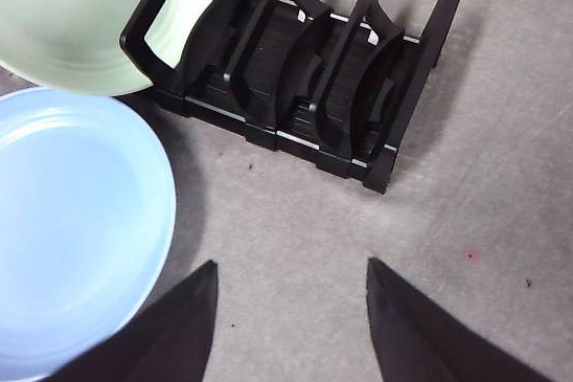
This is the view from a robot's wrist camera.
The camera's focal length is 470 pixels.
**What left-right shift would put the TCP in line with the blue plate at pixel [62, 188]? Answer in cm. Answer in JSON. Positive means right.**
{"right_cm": -16.4}

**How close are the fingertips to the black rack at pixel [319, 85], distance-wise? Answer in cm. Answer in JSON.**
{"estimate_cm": 16.4}

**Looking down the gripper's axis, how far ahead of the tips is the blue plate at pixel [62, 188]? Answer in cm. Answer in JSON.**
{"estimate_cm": 20.6}

